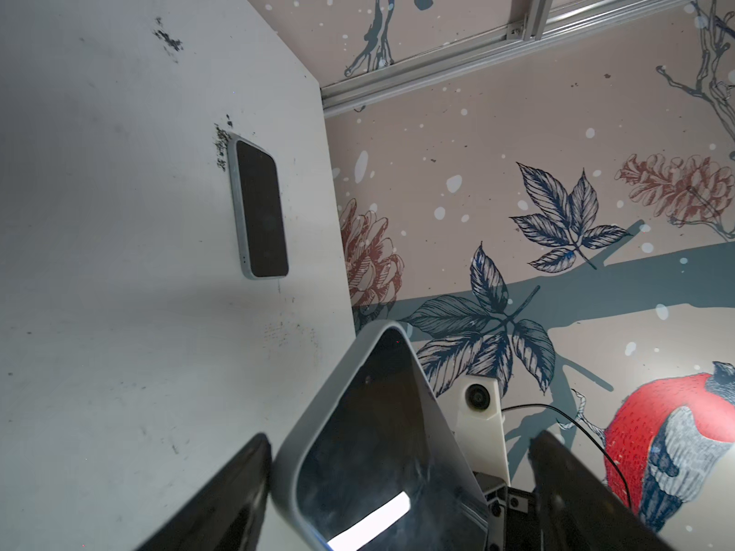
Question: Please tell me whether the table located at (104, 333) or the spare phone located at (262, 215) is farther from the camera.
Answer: The spare phone.

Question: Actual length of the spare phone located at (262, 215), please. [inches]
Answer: 6.0 in.

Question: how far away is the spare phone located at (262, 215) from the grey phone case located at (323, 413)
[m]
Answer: 0.332 m.

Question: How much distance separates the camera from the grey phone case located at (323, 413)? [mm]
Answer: 87 mm.

